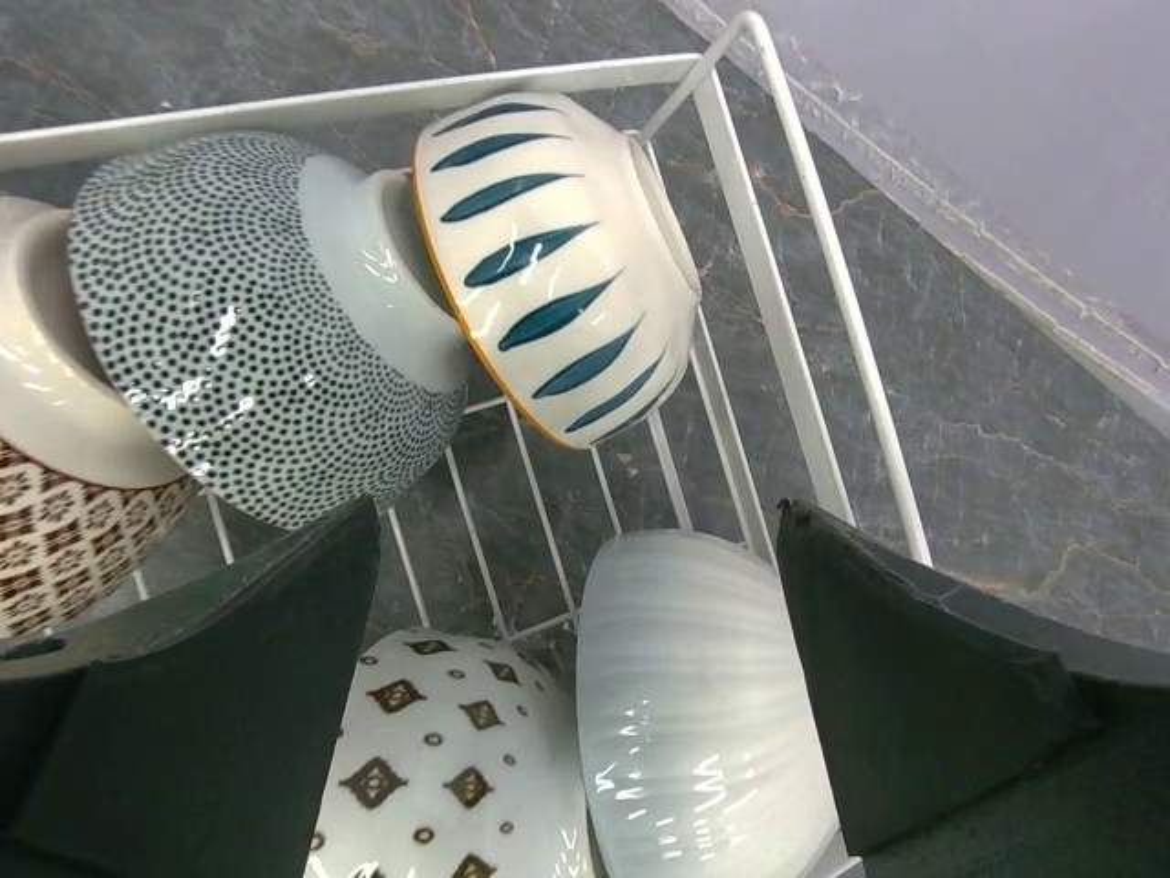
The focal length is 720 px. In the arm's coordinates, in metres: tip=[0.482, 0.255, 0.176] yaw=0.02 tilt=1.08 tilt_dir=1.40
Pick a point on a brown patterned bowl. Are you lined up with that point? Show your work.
Brown patterned bowl: at (92, 492)
Spot straight below the gripper: (448, 536)
Gap right in the image ≈ -0.099 m
Gap up in the image ≈ 0.007 m
Image right, in the arm's axes = (cos(yaw), sin(yaw)) = (cos(0.02), sin(0.02)) = (1.000, 0.020)
Image up, in the arm's axes = (-sin(yaw), cos(yaw)) = (-0.020, 1.000)
Move = gap right · image right + gap up · image up = -0.099 · (1.000, 0.020) + 0.007 · (-0.020, 1.000) = (-0.099, 0.005) m
Goal = tip + move = (0.482, 0.255) + (-0.099, 0.005) = (0.383, 0.260) m
Distance to move = √((-0.099)² + 0.005²) = 0.099 m
Lined up (within 0.02 m)? 0.099 ≥ 0.02, so no
